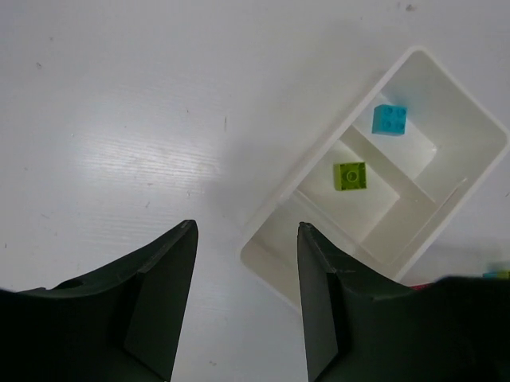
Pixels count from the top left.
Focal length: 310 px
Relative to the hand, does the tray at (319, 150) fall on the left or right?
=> Right, that's it.
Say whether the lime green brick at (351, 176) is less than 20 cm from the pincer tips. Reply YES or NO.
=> NO
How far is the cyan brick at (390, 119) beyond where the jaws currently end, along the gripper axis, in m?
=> 0.214 m or so.
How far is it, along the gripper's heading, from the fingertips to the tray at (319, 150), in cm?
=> Roughly 13.1 cm ahead of the tips.
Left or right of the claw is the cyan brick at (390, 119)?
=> Right!
